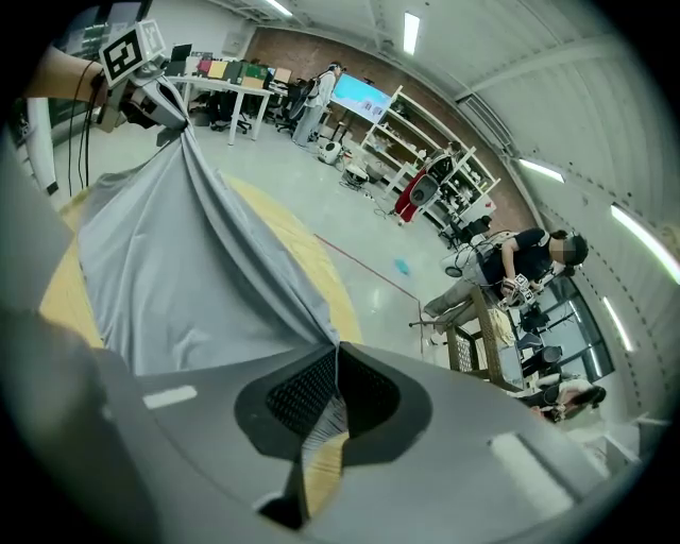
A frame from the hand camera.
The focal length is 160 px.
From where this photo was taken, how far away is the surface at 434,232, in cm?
About 333.6 cm.
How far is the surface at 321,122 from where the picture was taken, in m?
Roughly 3.180 m.
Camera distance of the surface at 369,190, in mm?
Roughly 2693 mm.
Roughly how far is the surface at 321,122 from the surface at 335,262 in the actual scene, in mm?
3993 mm or so.
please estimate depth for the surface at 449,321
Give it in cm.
It's roughly 101.4 cm from the lens.
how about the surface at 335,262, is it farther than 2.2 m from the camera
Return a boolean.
False
